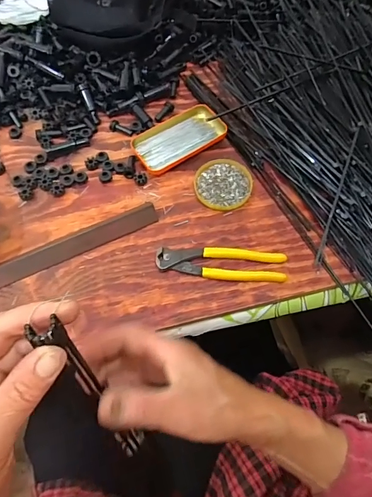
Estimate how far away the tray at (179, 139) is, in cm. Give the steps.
Edge pixels: (140, 161), (219, 117)
True size across the line of sight ≈ 14.1 cm
Apparent size = √((219 − 140)² + (161 − 117)²) = 90 px
Focal length ≈ 400 px
Depth = focal length × true size / apparent size = 400 × 14.1 / 90 = 62.7 cm
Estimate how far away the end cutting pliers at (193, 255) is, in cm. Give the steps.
Edge pixels: (156, 265), (286, 274)
True size across the line of sight ≈ 16.7 cm
Apparent size = √((286 − 156)² + (274 − 265)²) = 130 px
Depth = focal length × true size / apparent size = 400 × 16.7 / 130 = 51.4 cm
